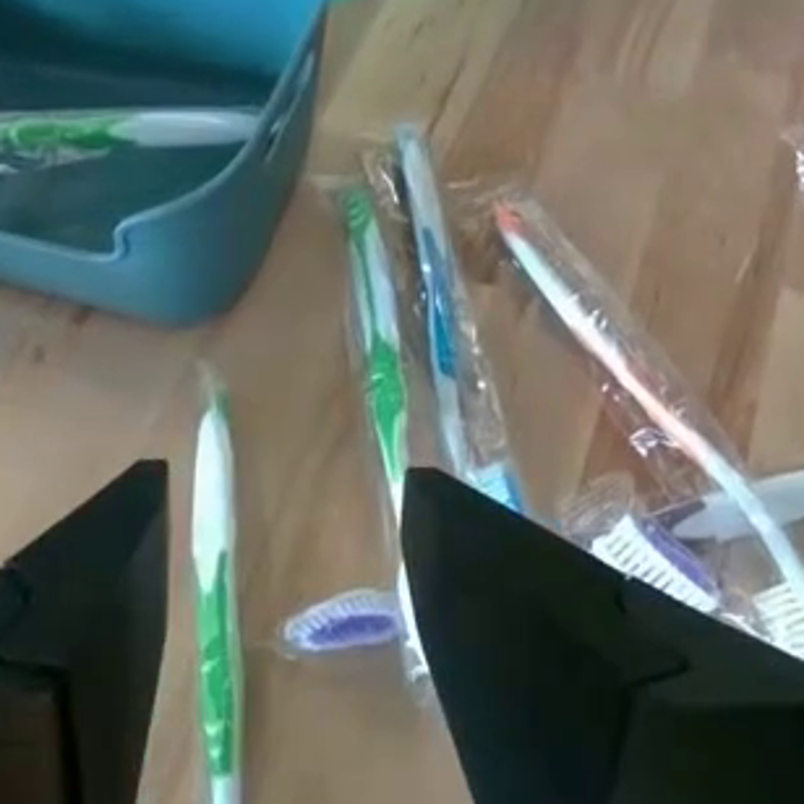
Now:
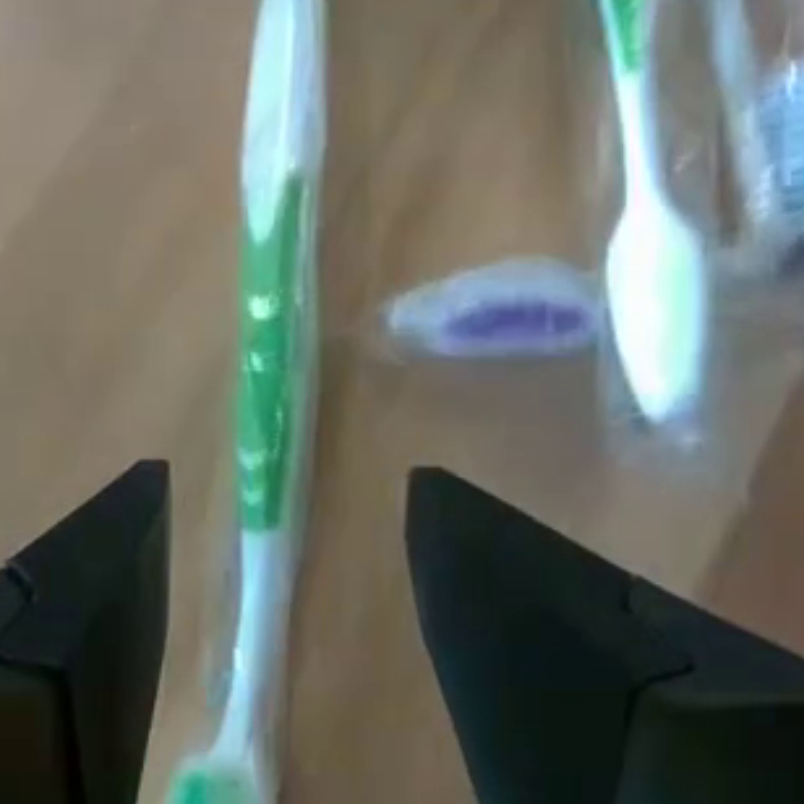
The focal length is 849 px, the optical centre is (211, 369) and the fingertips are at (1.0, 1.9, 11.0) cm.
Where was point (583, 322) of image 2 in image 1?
[389, 622]
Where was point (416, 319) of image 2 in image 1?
[299, 632]
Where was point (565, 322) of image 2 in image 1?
[378, 624]
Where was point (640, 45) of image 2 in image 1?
[400, 465]
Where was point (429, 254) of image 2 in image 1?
[307, 589]
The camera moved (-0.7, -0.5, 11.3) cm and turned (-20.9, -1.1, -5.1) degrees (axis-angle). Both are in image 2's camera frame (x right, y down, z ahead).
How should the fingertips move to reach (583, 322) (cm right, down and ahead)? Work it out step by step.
Match in image 1: (389, 622)
Lens distortion: small
With the camera's turn undone = (389, 622) rotated by (20.9, 1.1, 5.1) degrees = (390, 321)
Parallax in x = 390 - 583 = -193 px
Pixels from centre = 390 - 211 = 179 px
Depth = (focal length · move right - pixels from centre · move ahead) / parallax = (849 · (-0.7) - 179 · 11.3) / (-193) = (-594.3 - 2022.7) / (-193) = -2617 / (-193) = 13.6 cm
Right of the camera = (x - centre x) · depth / focal length = (583 - 211) · 13.6 / 849 = 6.0 cm
Down from the camera = (y - centre y) · depth / focal length = (322 - 369) · 13.6 / 849 = -0.8 cm
Offset = (right, down, depth) - fingertips = (6.0, -0.8, 13.6) - (1.0, 1.9, 11.0) = (5.0, -2.7, 2.6) cm
Between the fingers? no
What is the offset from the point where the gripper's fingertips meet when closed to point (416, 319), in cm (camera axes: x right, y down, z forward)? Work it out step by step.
Match in image 1: (299, 632)
Lens distortion: small
With the camera's turn undone = (299, 632) rotated by (20.9, 1.1, 5.1) degrees = (302, 322)
Parallax in x = 302 - 416 = -114 px
Pixels from centre = 302 - 211 = 91 px
Depth = (focal length · move right - pixels from centre · move ahead) / parallax = (849 · (-0.7) - 91 · 11.3) / (-114) = (-594.3 - 1028.3) / (-114) = -1622.6 / (-114) = 14.2 cm
Right of the camera = (x - centre x) · depth / focal length = (416 - 211) · 14.2 / 849 = 3.4 cm
Down from the camera = (y - centre y) · depth / focal length = (319 - 369) · 14.2 / 849 = -0.8 cm
Offset = (right, down, depth) - fingertips = (3.4, -0.8, 14.2) - (1.0, 1.9, 11.0) = (2.4, -2.7, 3.2) cm
Between the fingers? no
